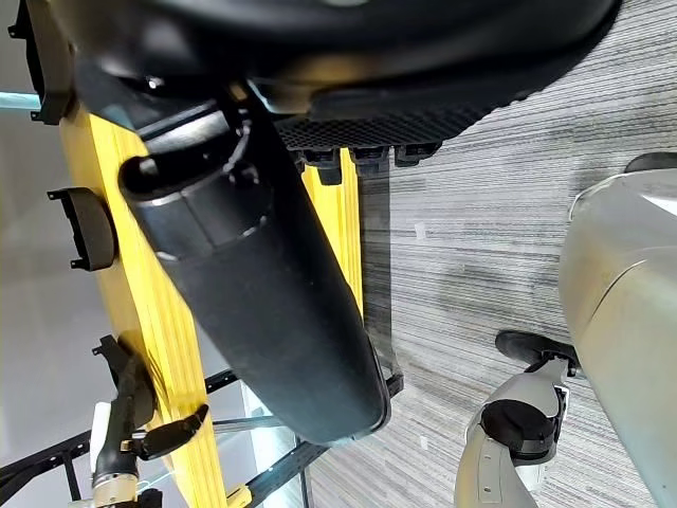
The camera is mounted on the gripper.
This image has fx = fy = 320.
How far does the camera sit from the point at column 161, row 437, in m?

0.454 metres.

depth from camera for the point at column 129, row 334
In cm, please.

57.2 centimetres.

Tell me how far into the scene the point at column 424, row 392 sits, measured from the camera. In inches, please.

35.4 inches.

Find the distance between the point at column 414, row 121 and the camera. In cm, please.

7.2 centimetres.

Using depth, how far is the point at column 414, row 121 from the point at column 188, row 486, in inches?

27.0 inches.

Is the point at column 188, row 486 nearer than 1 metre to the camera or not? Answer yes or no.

Yes.

